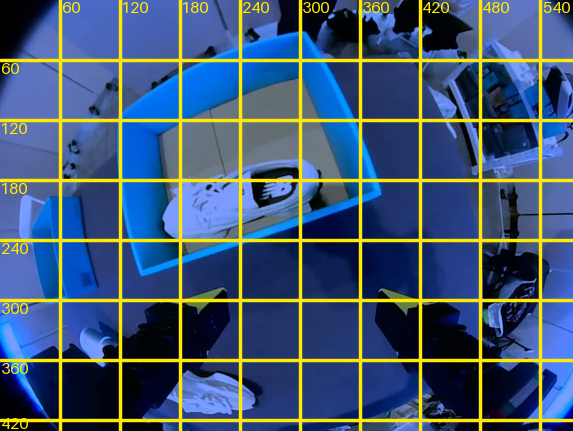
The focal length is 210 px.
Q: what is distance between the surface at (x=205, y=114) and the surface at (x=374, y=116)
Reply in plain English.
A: About 0.365m, straight-line.
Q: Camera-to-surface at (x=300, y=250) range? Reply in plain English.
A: It's about 0.385m away.
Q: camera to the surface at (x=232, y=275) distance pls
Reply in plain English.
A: The depth is 0.394m.
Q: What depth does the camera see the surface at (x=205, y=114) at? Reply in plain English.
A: 0.394m, roughly.
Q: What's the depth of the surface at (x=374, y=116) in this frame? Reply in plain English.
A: Roughly 0.379m from the viewpoint.
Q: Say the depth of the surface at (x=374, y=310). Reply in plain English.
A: It's about 0.375m away.
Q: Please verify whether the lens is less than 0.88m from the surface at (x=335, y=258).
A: yep
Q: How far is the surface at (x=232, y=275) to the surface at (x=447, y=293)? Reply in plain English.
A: Around 0.498m.
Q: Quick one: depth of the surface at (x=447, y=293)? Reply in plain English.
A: About 0.363m from the camera.
